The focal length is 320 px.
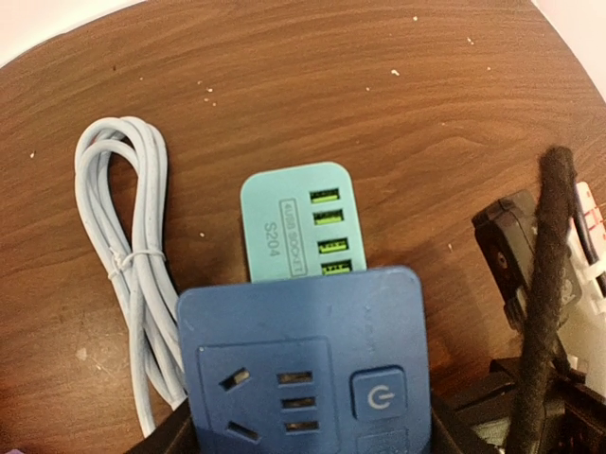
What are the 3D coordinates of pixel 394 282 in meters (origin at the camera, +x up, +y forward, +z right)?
(-0.011, 0.071, 0.019)

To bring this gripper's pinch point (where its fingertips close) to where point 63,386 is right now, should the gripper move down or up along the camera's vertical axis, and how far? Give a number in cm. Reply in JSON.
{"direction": "down", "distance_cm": 3.8}

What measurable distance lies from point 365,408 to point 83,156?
18.1cm

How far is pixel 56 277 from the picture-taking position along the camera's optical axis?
15.3 centimetres

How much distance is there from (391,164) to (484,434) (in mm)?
160

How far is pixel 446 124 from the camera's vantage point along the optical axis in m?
0.21

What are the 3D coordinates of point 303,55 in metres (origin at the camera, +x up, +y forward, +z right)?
(0.134, 0.210, -0.006)

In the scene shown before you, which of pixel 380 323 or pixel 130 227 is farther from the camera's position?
pixel 130 227

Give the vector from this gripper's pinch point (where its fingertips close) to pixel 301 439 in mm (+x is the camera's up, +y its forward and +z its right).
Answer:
(5, -28, -3)

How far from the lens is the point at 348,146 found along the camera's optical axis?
0.640 ft

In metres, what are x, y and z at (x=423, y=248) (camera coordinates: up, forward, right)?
(-0.007, 0.186, 0.068)

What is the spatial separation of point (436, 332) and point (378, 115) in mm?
146

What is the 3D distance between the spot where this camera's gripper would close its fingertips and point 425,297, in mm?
110

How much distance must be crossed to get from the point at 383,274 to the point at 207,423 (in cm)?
5.5

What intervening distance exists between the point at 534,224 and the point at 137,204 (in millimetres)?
181

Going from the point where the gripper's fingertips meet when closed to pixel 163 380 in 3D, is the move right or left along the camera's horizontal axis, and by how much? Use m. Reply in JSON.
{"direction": "left", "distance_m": 0.076}

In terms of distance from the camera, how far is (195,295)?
6.8cm

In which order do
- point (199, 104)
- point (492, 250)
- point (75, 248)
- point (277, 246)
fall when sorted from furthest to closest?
1. point (199, 104)
2. point (75, 248)
3. point (277, 246)
4. point (492, 250)

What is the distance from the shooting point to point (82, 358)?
0.475 ft

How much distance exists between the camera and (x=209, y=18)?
0.691 ft

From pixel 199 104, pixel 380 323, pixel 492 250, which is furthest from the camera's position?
pixel 199 104

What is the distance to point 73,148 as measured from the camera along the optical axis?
0.17m

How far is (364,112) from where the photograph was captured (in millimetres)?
203

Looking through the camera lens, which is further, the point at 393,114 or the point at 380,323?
the point at 393,114

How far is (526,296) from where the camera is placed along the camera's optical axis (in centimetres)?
9.3

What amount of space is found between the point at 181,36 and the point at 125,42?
0.165ft

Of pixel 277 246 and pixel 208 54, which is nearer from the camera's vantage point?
pixel 277 246
